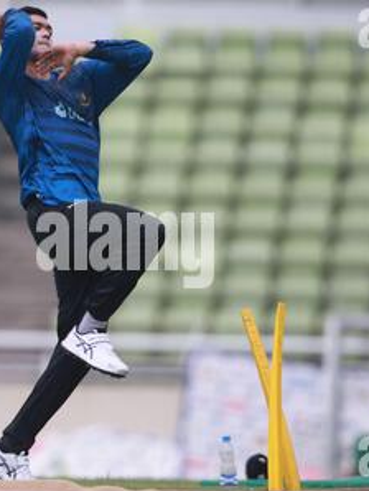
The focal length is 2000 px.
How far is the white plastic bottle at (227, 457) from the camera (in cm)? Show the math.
Edges: (225, 434), (228, 484)
Actual span ≈ 21.2 cm
Apparent span = sqrt((228 - 225)^2 + (484 - 434)^2) = 50 px
Distance = focal length * actual span / apparent span = 2000 * 21.2 / 50 = 848.0 cm
